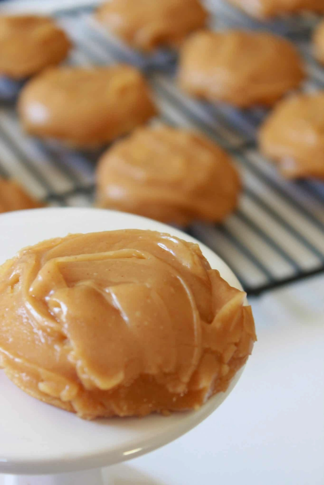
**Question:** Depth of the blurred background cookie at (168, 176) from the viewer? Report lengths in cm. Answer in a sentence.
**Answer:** That's 42.8 cm.

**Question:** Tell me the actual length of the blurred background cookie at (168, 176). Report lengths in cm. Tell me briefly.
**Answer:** Probably 6.8 cm.

